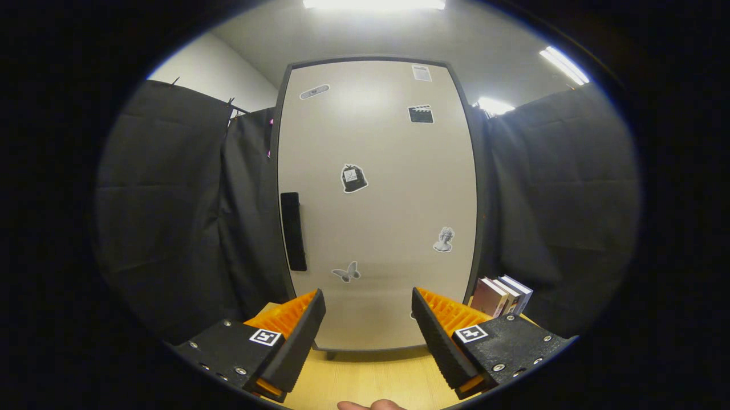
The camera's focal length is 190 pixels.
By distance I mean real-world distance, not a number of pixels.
1. Tell me the distance between pixel (482, 129) and pixel (452, 187).
~40.0 inches.
2. Which one is closer to the lens, pixel (364, 333) or pixel (239, 119), in this image?
Pixel (364, 333).
3. Work out how far pixel (329, 139) is from the camera's viewpoint.
~11.1 inches.
